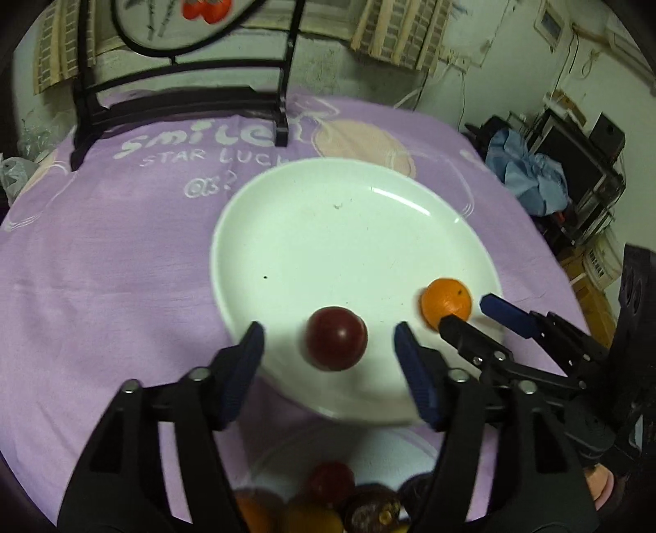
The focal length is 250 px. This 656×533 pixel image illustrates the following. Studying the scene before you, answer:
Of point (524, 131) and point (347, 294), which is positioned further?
point (524, 131)

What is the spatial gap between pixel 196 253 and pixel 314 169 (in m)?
0.14

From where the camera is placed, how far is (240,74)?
2.348ft

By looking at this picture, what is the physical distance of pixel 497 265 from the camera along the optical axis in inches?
10.30

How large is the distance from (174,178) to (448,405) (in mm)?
299

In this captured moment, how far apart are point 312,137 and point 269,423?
35.0 centimetres

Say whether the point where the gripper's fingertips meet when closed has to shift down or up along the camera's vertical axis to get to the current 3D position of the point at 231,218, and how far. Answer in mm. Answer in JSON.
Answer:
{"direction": "up", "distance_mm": 66}

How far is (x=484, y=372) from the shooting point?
9.8 cm

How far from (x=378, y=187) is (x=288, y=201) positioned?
107 millimetres

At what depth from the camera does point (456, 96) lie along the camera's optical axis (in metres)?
0.91

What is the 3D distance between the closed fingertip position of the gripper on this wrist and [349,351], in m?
0.02

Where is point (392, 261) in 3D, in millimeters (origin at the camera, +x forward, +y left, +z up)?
(230, -61, -1)

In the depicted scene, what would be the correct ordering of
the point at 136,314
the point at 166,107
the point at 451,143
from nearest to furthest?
the point at 136,314
the point at 166,107
the point at 451,143

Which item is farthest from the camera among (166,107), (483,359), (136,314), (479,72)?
(479,72)

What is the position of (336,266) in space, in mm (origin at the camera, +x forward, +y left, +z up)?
(213, -8, -5)

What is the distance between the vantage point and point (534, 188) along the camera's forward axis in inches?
28.12

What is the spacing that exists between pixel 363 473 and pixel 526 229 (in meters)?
0.44

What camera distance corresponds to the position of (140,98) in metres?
0.25

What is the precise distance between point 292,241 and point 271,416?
141 millimetres

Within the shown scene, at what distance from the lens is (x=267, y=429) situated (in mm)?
129

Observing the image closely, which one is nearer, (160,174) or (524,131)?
(160,174)

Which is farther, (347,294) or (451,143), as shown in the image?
(451,143)

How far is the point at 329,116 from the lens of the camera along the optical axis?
1.257 ft

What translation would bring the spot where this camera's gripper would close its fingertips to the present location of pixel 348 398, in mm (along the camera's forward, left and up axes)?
(9, -13, -51)

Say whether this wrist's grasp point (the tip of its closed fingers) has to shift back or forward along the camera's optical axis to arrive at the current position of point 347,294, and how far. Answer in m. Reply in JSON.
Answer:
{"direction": "forward", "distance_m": 0.067}

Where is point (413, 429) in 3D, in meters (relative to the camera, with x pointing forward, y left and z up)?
(0.144, -0.062, -0.122)

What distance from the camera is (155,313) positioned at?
0.15 meters
